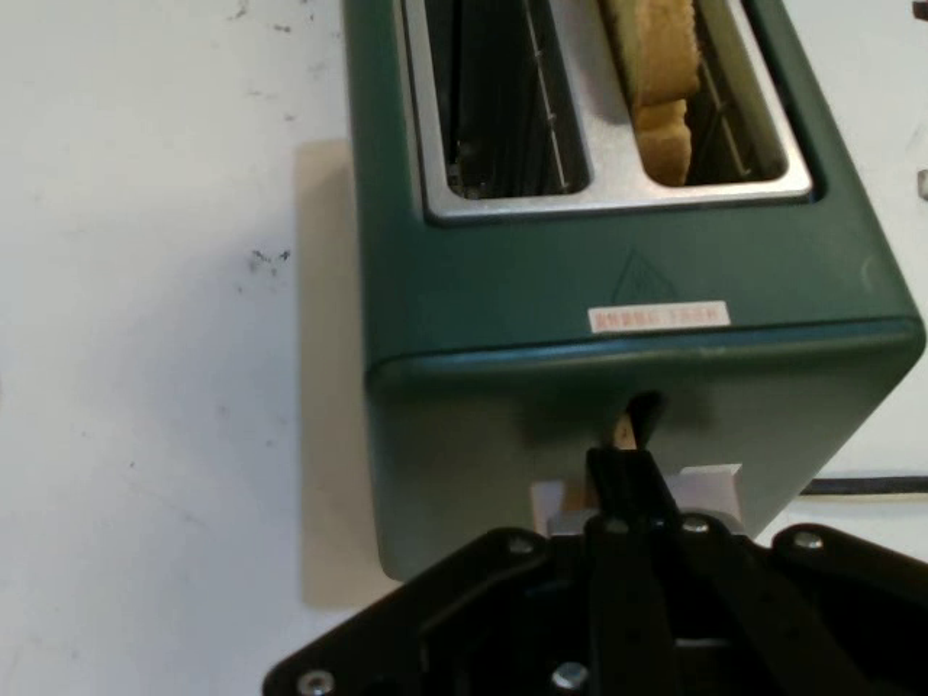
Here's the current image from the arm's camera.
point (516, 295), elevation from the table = 16.0 cm
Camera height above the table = 32.1 cm
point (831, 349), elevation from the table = 15.8 cm
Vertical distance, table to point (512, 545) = 18.8 cm
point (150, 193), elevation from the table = 0.0 cm
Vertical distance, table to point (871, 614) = 19.4 cm
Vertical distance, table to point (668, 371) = 15.6 cm
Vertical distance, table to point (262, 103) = 0.0 cm
